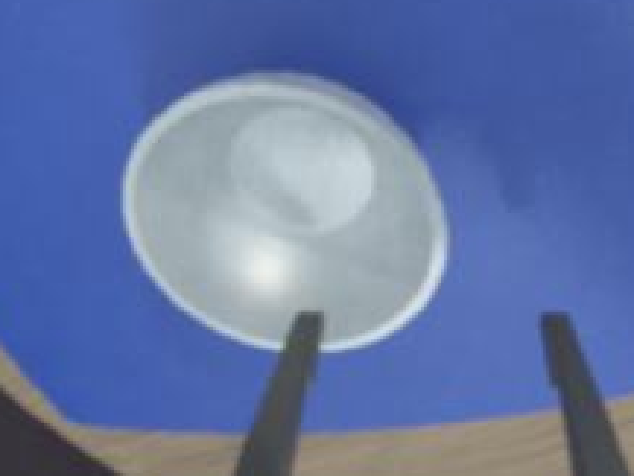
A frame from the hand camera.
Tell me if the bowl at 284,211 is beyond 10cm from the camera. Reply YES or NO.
YES.
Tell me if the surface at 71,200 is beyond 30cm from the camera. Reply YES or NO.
NO.
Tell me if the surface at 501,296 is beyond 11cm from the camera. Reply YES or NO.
YES.
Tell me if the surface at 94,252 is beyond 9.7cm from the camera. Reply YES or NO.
YES.
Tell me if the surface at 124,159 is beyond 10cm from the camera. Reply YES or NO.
YES.
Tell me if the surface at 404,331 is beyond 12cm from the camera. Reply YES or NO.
YES.
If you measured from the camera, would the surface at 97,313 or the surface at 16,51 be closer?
The surface at 16,51.
